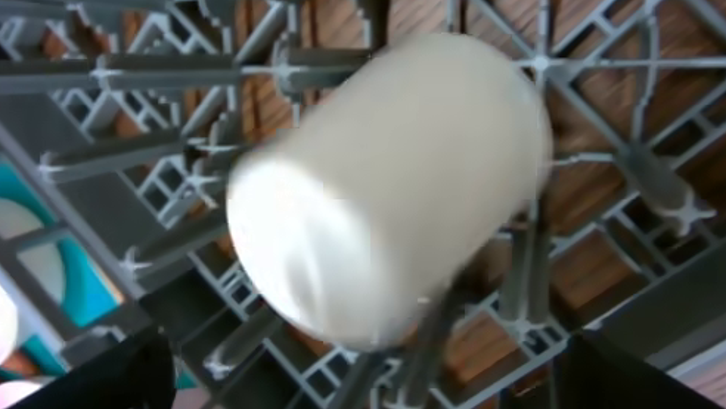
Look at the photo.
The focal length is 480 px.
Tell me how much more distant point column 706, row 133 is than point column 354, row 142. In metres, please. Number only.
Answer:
0.048
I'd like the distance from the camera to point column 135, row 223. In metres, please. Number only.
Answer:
0.265
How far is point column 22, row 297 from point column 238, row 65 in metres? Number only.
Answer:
0.139
